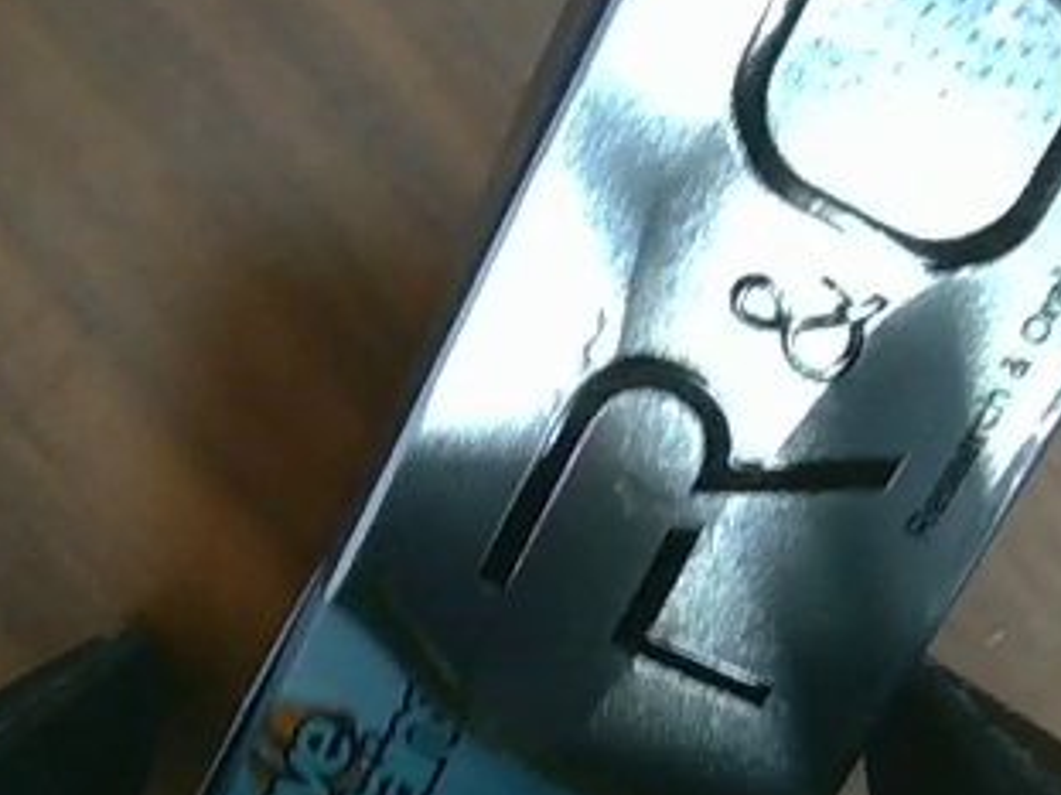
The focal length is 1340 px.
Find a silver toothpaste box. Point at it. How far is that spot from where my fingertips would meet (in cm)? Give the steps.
Where the fingertips would meet: at (504, 674), depth ≈ 14.8 cm
Silver toothpaste box: at (939, 1), depth ≈ 9.5 cm
Forward = object depth − fingertip depth = 9.5 − 14.8 = -5.3 cm
Right of the fingertips ≈ 3.4 cm
Down from the fingertips ≈ -5.7 cm
Distance = √(forward² + right² + down²) = √((-5.3)² + 3.4² + (-5.7)²) = 8.5 cm
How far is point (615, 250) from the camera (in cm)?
9.9
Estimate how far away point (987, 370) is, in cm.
10.1
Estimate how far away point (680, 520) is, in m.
0.104
